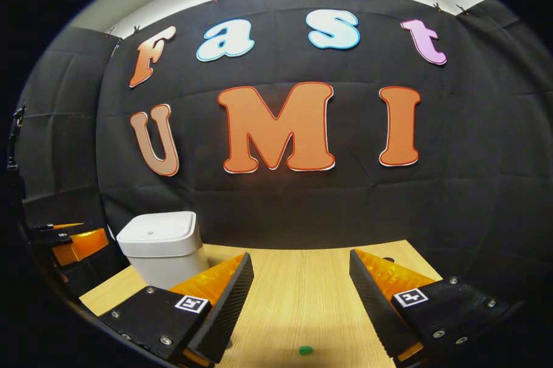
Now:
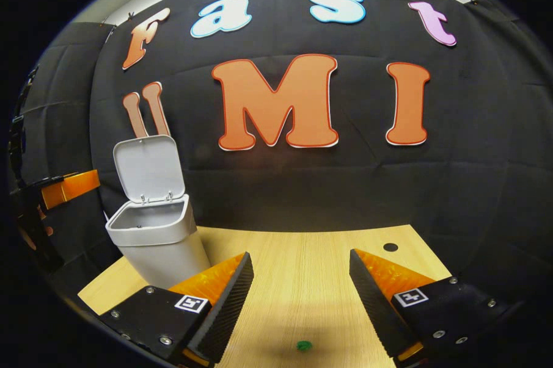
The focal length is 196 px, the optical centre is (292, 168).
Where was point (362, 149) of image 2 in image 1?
[357, 171]
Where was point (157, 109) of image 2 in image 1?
[166, 131]
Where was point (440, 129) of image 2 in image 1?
[431, 148]
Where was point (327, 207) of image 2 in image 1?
[325, 225]
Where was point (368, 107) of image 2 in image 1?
[362, 131]
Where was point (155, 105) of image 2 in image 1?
[163, 127]
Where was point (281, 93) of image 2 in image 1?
[282, 120]
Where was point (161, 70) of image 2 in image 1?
[168, 91]
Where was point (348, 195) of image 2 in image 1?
[345, 214]
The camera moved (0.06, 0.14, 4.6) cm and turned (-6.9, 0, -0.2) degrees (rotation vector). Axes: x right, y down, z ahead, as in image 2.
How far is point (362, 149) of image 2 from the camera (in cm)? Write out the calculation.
Same point in image 1: (357, 171)
Lens distortion: small
Corrected for the turn = (357, 171) rotated by (6.9, 0, 0.2) degrees = (357, 148)
Shift in x = 357 - 362 = -5 px, too small to triangulate
Depth ≈ 58.9 cm
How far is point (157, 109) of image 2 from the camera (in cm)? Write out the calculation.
Same point in image 1: (166, 131)
Lens distortion: too large to triangulate
Depth ≈ 54.0 cm
